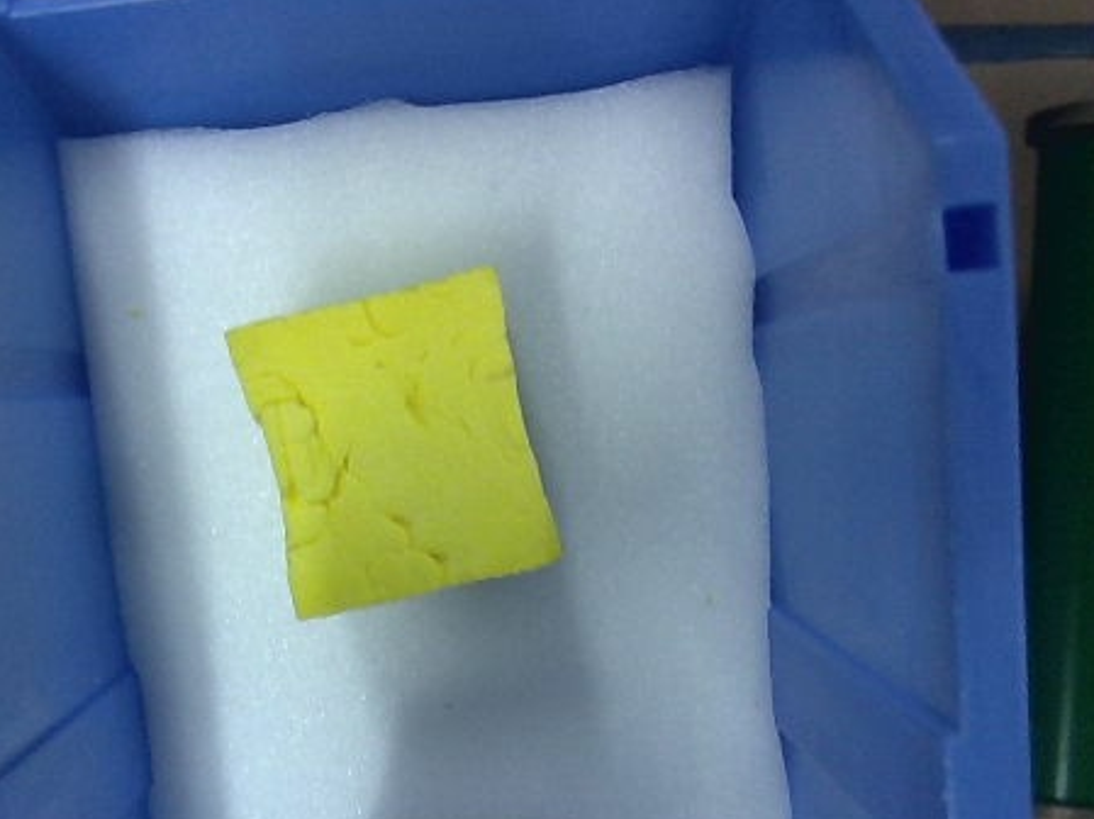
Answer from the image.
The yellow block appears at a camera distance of 0.233 m.
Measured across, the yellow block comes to 0.052 m.
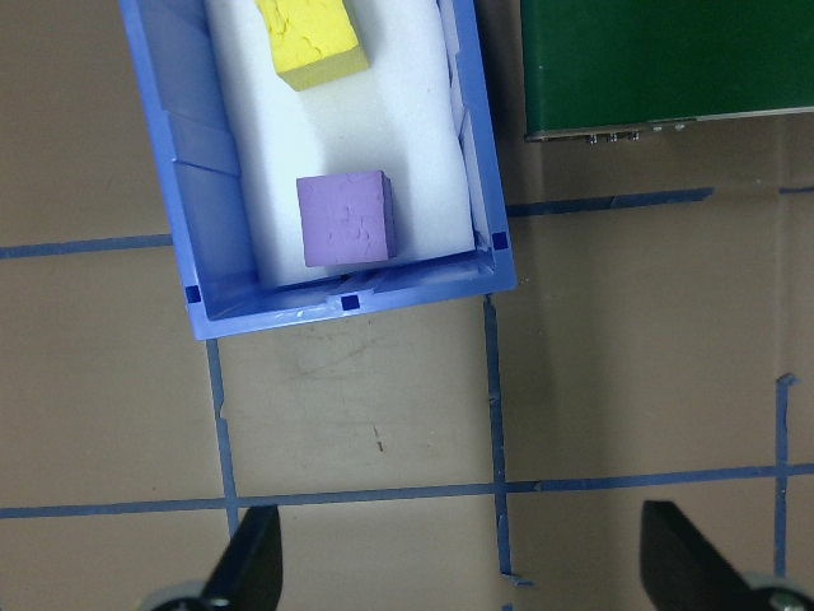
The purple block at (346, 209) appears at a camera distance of 0.396 m.
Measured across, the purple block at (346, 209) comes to 0.062 m.
